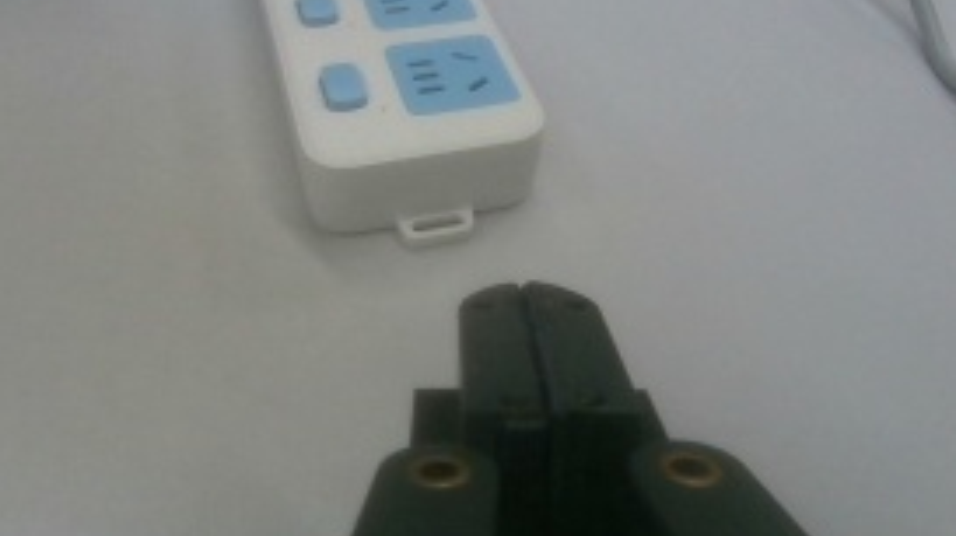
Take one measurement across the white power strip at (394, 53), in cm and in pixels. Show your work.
Real span: about 6.9 cm
Opposite edges: (283, 79), (494, 31)
Span in pixels = sqrt((494 - 283)^2 + (79 - 31)^2) = 216 px
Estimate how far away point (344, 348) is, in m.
0.203
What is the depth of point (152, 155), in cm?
24.1
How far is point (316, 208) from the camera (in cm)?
21.9
